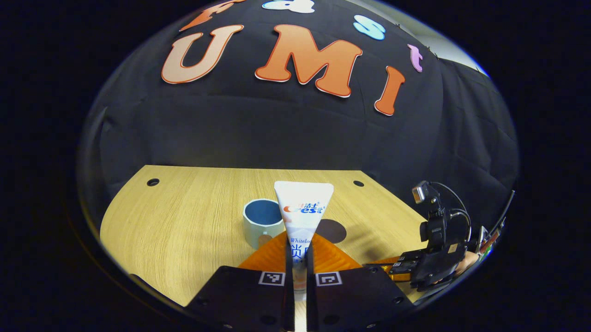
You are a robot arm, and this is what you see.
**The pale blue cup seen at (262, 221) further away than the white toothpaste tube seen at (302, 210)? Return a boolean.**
True

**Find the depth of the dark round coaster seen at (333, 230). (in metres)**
~0.351 m.

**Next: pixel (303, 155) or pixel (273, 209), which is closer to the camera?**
Pixel (273, 209).

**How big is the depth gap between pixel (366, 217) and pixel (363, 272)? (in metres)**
~0.361 m.

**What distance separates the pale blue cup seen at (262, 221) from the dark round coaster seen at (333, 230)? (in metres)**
~0.190 m.

